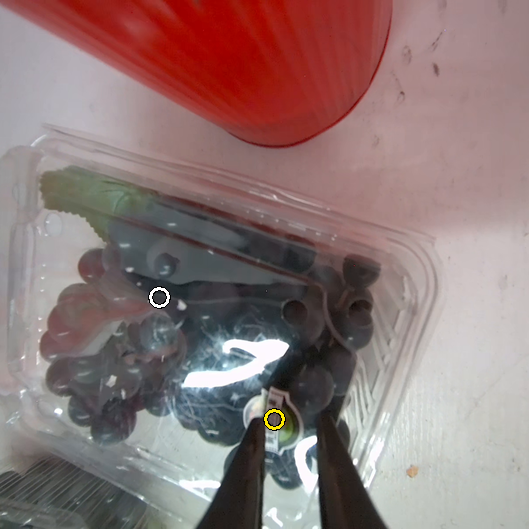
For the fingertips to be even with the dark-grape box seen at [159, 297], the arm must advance 3.5 cm.
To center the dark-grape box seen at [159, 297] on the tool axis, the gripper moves 5.3 cm left and 2.5 cm up.
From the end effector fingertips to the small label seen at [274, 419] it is 1.4 cm.
